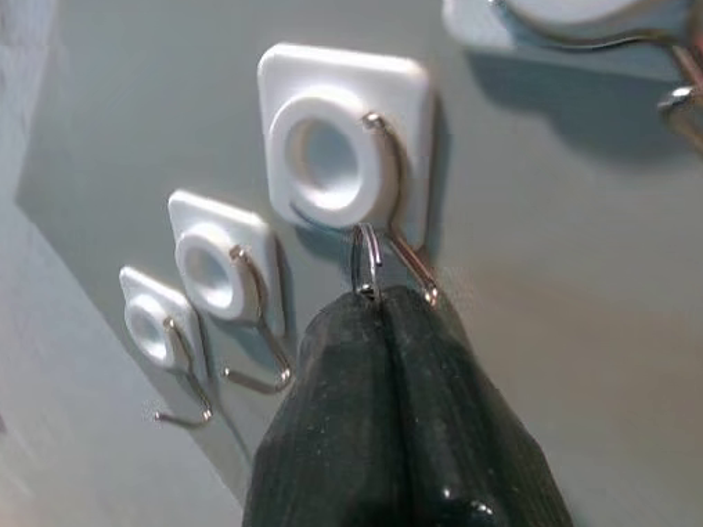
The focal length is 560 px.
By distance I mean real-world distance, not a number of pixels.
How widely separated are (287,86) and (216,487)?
0.21 meters

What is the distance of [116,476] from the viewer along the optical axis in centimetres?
37.9

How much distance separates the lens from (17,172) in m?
0.25

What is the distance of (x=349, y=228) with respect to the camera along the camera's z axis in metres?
0.13

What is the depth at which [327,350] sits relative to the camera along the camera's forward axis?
0.247 feet

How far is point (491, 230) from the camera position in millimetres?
109

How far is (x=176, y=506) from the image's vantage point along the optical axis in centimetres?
31.6

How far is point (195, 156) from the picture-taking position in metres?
0.16

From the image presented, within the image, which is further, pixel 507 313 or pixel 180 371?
pixel 180 371

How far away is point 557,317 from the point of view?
0.11m

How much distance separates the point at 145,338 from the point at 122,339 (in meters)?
0.04

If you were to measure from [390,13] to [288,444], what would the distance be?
7.8cm

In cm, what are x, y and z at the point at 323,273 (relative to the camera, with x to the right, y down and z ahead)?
(-0.7, 0.3, 14.6)

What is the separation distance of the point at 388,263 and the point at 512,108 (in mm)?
46

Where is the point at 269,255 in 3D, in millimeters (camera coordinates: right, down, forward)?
(-23, -2, 154)

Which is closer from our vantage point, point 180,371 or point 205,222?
point 205,222

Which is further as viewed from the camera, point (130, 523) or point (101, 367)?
point (130, 523)

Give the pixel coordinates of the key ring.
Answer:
(367, 263)
